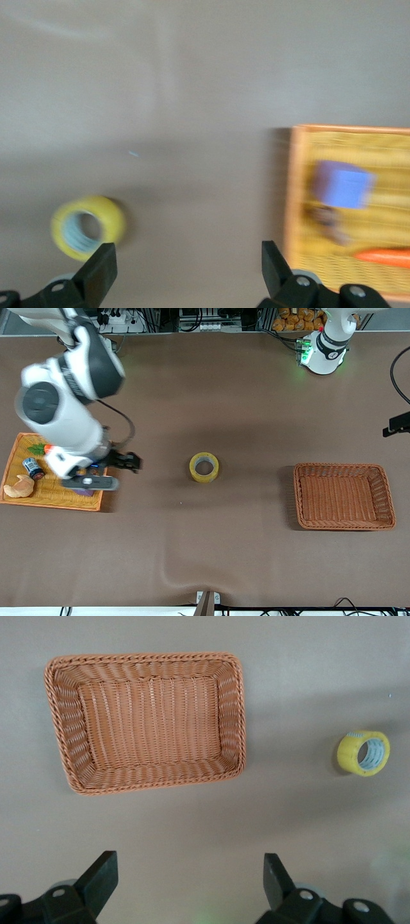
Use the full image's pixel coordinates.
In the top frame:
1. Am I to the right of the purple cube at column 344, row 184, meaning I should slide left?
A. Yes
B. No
B
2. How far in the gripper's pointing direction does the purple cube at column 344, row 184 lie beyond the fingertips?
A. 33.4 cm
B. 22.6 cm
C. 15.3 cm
B
